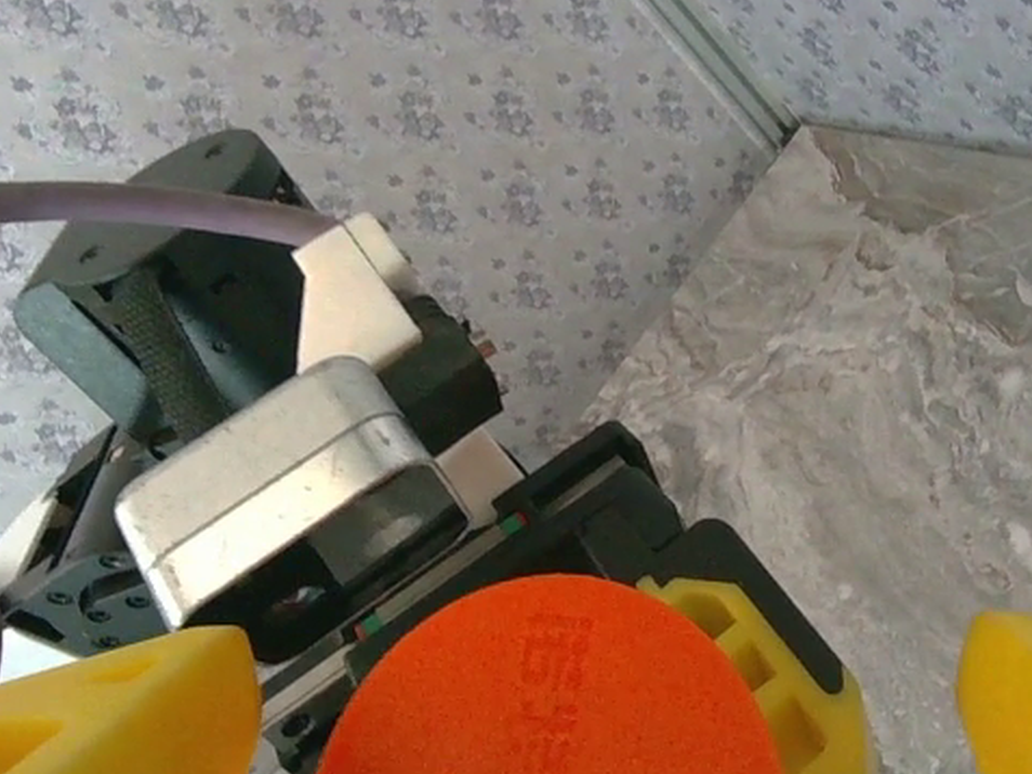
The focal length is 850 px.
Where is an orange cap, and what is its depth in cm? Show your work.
Pixel: (554, 718)
Edges: (342, 716), (760, 716)
Size in pixels = 760 - 342 = 418 px
True size ~ 4.6 cm
Depth = focal length * true size / size in pixels = 850 * 4.6 / 418 = 9.4 cm
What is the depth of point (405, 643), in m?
0.097
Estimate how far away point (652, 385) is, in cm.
79.3
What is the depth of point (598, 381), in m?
0.924
